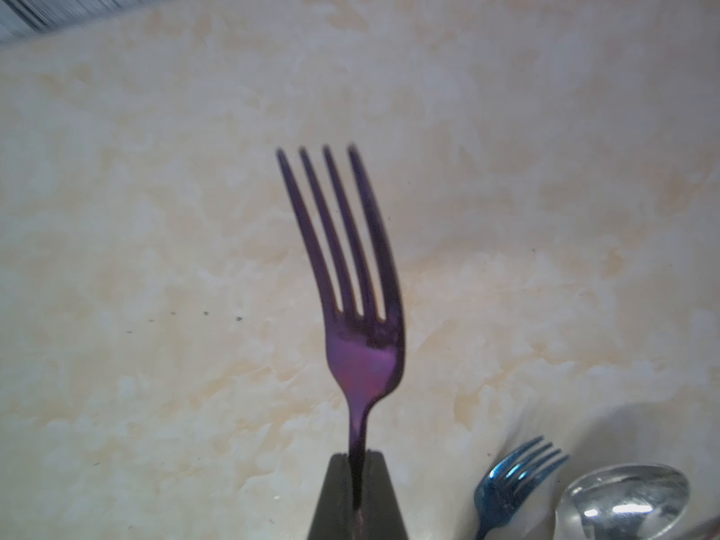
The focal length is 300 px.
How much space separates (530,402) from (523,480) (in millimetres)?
40

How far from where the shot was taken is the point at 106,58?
0.719 ft

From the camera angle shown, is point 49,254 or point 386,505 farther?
point 49,254

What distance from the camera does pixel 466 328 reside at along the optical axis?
177 mm

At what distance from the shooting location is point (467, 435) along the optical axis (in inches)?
6.79

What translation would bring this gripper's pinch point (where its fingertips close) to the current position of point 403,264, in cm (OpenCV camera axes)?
(2.0, -5.6, 9.1)

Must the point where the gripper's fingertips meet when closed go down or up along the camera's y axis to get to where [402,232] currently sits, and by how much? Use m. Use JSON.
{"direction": "up", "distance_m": 0.074}

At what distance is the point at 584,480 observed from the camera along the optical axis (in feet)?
0.54

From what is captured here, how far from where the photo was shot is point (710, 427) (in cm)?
16.0

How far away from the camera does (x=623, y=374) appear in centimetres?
16.7

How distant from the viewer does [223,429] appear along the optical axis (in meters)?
0.19

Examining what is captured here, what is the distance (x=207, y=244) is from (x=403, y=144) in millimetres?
140

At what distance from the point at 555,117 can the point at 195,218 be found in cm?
23.3

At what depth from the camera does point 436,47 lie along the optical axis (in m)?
0.19

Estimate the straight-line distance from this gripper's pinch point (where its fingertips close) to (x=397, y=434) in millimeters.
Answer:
93

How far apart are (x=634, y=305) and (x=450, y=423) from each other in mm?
122

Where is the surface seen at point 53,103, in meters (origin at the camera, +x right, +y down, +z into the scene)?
(-0.219, -0.111, 0.221)

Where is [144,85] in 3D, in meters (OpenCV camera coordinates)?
(-0.149, -0.119, 0.214)

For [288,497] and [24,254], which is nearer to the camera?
[288,497]

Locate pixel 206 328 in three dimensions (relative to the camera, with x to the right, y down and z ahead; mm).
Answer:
(-99, 36, 196)

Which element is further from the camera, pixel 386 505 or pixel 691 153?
pixel 691 153

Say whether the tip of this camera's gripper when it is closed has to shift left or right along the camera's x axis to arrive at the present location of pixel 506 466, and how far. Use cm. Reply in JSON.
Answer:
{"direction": "right", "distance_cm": 7.8}

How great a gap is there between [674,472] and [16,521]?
0.41m

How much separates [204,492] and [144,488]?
0.137 feet

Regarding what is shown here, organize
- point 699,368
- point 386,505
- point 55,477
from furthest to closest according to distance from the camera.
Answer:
point 55,477 > point 699,368 > point 386,505

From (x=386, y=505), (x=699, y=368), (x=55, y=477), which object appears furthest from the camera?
(x=55, y=477)

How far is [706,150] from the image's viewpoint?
0.17 metres
